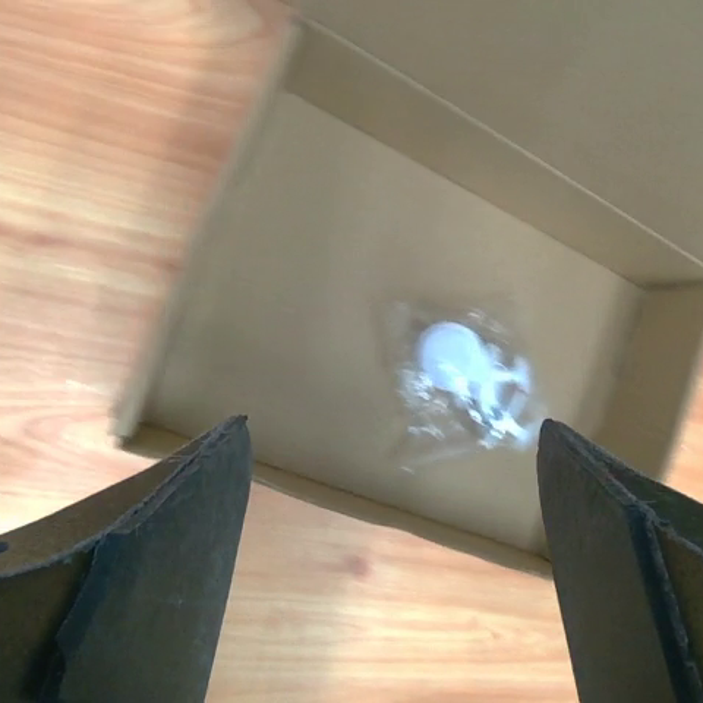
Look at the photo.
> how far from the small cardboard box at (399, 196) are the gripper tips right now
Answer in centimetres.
roughly 21.5 centimetres
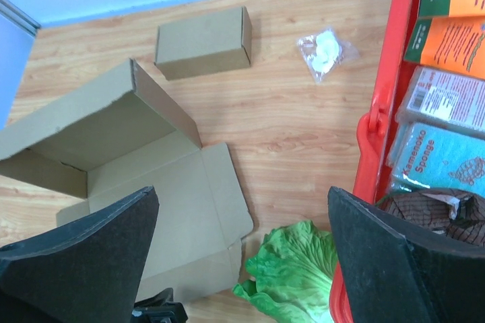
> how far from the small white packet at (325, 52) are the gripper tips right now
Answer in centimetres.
roughly 41.4 centimetres
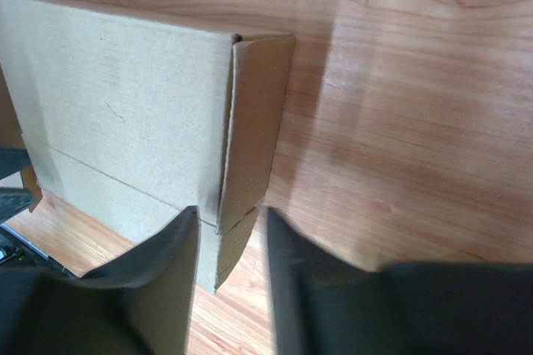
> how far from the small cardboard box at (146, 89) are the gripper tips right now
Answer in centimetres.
roughly 6.5 centimetres
